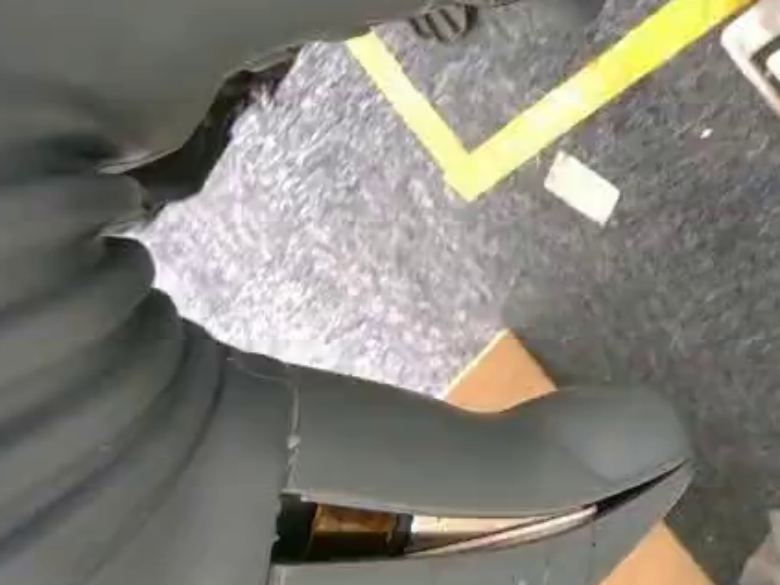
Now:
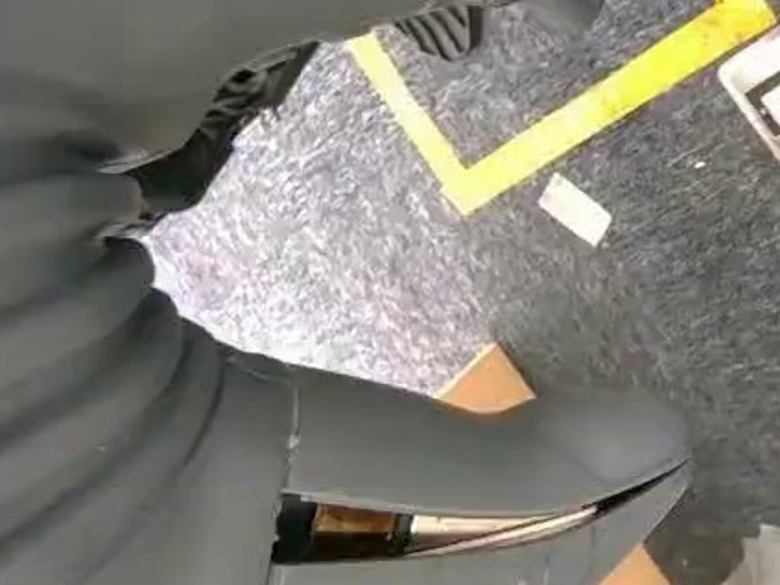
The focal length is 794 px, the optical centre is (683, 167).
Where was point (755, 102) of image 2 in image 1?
[759, 65]
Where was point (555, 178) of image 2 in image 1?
[560, 157]
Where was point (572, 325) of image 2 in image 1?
[584, 307]
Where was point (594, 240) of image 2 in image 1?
[602, 219]
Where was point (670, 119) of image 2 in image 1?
[674, 88]
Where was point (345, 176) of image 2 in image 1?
[346, 169]
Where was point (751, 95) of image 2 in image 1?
[755, 58]
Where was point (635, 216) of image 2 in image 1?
[642, 191]
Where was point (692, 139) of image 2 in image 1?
[697, 107]
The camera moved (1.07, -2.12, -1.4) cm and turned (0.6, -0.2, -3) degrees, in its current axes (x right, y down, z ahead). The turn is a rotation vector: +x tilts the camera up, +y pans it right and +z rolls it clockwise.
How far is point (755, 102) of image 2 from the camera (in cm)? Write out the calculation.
In image 1: (759, 65)
Lens distortion: small
Without the rotation = (759, 65) rotated by (-0.6, 0.2, 3) degrees = (767, 78)
Parallax in y = 78 - 102 = -24 px
Pixels from centre = 78 - 167 = -89 px
Depth = (focal length * move down - pixels from centre * move ahead) / parallax = (794 * (-2.12) - (-89) * (-1.4)) / (-24) = (-1683.28 - 124.6) / (-24) = -1807.88 / (-24) = 75.3 cm
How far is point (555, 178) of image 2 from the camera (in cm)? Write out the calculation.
In image 1: (560, 157)
Lens distortion: small
Without the rotation = (560, 157) rotated by (-0.6, 0.2, 3) degrees = (563, 159)
Parallax in y = 159 - 178 = -19 px
Pixels from centre = 159 - 167 = -8 px
Depth = (focal length * move down - pixels from centre * move ahead) / parallax = (794 * (-2.12) - (-8) * (-1.4)) / (-19) = (-1683.28 - 11.2) / (-19) = -1694.48 / (-19) = 89.2 cm
